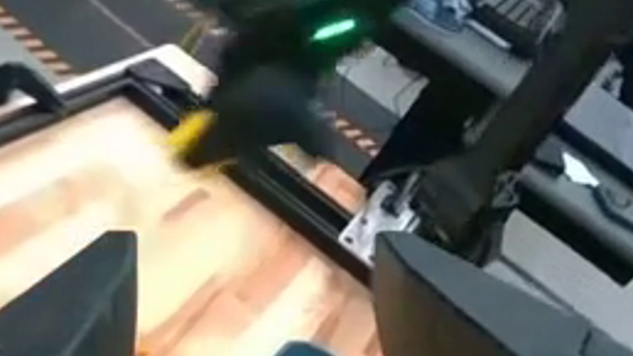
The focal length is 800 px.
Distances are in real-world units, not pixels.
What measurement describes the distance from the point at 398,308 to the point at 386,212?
84.6cm

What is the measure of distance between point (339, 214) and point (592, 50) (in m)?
0.32

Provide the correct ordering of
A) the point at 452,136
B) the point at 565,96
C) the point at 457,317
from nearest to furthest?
1. the point at 457,317
2. the point at 565,96
3. the point at 452,136

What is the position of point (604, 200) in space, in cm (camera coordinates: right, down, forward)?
(40.5, 2.8, 122.6)

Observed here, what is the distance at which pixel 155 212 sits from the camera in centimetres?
73.6

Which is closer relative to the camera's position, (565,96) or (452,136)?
(565,96)

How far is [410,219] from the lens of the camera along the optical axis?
0.95m

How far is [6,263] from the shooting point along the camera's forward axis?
0.58m

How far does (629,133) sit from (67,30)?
6.150 feet

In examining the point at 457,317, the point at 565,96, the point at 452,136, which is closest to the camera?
the point at 457,317

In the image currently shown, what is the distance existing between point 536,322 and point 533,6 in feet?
4.13

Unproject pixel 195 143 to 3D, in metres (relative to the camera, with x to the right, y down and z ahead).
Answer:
(-0.080, -0.023, 0.515)

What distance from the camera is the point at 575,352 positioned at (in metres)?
0.08

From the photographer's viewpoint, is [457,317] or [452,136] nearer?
[457,317]

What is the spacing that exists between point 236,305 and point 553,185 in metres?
0.63

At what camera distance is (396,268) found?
99 mm

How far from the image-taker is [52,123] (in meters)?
0.75

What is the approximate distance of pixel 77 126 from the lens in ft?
2.52

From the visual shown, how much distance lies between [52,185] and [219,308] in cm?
18.2

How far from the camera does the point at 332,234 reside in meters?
0.85

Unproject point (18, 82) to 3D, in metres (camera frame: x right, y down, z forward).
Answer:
(-0.286, -0.091, 0.727)

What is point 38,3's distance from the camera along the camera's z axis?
270.0cm
